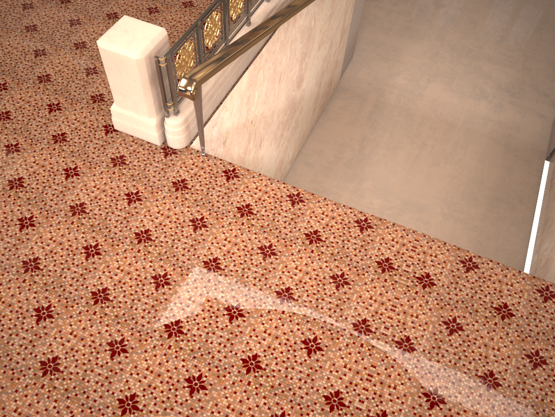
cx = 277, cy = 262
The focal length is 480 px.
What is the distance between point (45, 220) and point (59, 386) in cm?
129

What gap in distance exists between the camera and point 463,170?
805 cm

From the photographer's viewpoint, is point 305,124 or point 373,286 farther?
point 305,124

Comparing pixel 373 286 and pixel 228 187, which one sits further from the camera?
pixel 228 187

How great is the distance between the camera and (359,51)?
9.55m

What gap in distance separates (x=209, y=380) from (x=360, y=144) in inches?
245

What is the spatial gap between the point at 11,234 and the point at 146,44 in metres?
1.67

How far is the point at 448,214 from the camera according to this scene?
755 cm

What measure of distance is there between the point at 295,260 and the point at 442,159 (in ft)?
18.6

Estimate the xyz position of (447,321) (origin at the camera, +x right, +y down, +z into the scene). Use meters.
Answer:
(1.17, 0.40, 3.28)

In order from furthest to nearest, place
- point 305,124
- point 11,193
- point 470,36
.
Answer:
point 470,36 > point 305,124 > point 11,193

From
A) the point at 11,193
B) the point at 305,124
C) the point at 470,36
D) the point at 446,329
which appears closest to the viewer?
the point at 446,329

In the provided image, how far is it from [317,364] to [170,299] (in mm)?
1086

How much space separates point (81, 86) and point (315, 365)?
3.25 metres

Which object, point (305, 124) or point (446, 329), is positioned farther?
point (305, 124)

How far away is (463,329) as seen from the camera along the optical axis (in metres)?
3.26

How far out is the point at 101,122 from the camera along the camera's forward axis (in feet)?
13.4

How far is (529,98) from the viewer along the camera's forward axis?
29.8ft

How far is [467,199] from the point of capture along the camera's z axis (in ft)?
25.4

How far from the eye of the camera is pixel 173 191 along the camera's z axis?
3.73 metres

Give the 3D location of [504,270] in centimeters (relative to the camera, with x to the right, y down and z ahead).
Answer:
(168, 5, 352)

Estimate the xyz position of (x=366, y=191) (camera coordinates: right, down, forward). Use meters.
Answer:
(1.43, -1.16, 7.71)

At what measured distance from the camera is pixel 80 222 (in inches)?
139
